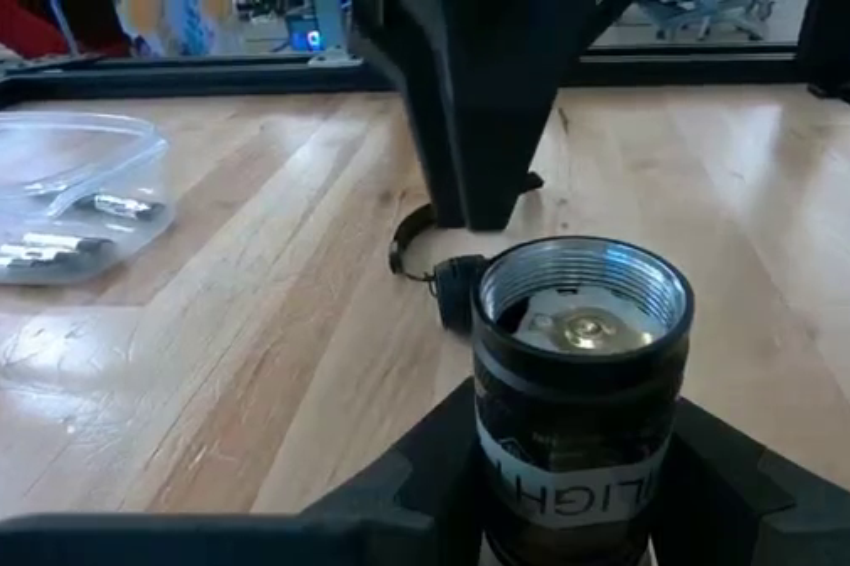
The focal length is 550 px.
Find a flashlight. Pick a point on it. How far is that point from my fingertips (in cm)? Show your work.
Where the fingertips would meet: at (556, 402), depth ~ 11.0 cm
Flashlight: at (581, 300), depth ~ 8.1 cm
Ahead = object depth - fingertip depth = 8.1 - 11.0 = -2.9 cm
Right of the fingertips ~ 0.1 cm
Down from the fingertips ~ -2.0 cm
Straight-line distance = sqrt(ahead**2 + right**2 + down**2) = sqrt((-2.9)**2 + 0.1**2 + (-2.0)**2) = 3.5 cm
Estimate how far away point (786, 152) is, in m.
0.329
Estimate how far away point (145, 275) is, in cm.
25.2
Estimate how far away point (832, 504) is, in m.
0.060
